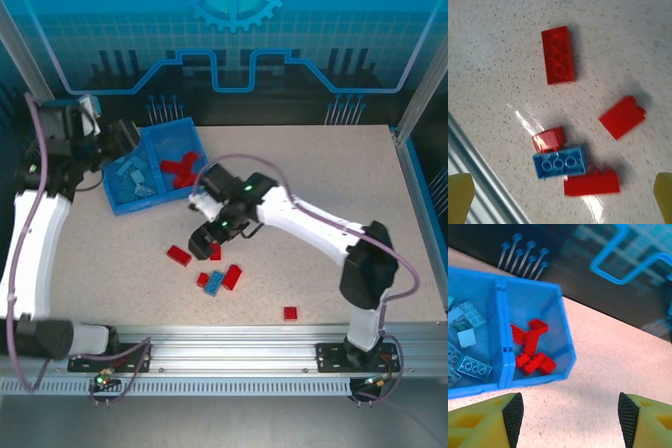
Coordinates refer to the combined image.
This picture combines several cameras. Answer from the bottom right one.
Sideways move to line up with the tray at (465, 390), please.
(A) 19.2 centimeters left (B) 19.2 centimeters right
A
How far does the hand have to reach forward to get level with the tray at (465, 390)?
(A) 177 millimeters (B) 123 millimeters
A
